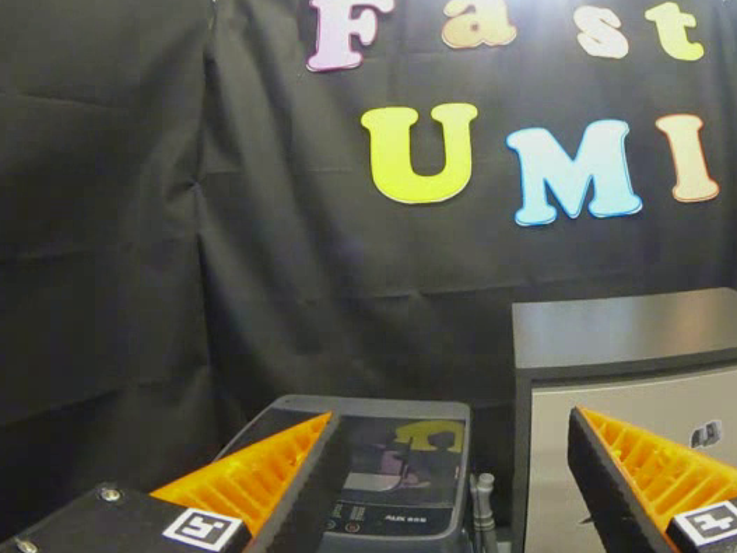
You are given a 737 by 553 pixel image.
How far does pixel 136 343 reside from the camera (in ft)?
3.22

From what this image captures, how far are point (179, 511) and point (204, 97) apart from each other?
129.7 centimetres

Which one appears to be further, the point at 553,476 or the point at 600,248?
the point at 600,248

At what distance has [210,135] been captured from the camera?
115.5 cm

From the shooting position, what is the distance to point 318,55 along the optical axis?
1.19 m

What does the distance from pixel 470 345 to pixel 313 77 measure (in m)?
0.95

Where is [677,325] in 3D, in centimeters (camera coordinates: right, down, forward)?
(39.0, 8.5, 49.1)

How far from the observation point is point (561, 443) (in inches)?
17.70

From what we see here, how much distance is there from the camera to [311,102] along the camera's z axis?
46.69 inches

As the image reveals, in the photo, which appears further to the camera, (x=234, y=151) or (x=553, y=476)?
(x=234, y=151)

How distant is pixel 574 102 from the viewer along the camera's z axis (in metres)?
1.08

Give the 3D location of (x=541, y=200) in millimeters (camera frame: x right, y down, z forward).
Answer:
(454, -226, 1132)

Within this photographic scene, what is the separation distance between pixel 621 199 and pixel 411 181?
57.6 centimetres

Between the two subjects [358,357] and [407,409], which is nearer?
[407,409]

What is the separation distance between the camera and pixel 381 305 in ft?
4.00

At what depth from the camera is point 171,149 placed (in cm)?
107.9

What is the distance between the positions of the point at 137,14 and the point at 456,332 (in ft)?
4.23
